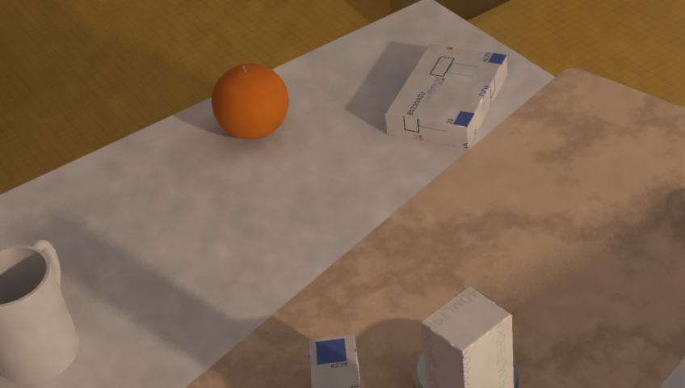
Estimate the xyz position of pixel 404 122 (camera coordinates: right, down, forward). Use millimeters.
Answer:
(65, -75, 1210)

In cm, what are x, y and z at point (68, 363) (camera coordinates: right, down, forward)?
(-24.3, 15.0, 102.7)

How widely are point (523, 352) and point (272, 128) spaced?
15.38 inches

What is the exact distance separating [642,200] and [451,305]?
1.396 feet

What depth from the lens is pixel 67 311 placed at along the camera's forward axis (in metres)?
1.022

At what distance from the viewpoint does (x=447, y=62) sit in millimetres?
1271

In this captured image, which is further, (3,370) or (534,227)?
(534,227)

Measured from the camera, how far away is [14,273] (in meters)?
1.028

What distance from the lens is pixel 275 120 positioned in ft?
3.998

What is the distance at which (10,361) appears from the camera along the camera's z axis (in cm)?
100.1

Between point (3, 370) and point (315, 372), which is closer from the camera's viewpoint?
point (315, 372)

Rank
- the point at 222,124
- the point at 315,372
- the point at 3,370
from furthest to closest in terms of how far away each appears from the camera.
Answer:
the point at 222,124, the point at 3,370, the point at 315,372

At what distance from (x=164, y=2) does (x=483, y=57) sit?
1.554 meters

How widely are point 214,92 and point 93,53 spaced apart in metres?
1.404

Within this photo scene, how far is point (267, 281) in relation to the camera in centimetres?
108.2

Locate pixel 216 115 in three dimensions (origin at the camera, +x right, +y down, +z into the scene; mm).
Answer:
(-132, -83, 1222)

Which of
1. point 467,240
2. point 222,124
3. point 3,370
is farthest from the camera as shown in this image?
point 222,124

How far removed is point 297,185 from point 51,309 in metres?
0.301

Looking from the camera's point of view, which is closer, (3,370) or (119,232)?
(3,370)

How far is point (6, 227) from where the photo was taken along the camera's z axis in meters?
1.185

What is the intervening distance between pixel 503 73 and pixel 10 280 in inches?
22.44

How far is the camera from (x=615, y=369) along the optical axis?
0.957 meters

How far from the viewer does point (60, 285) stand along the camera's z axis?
43.68 inches
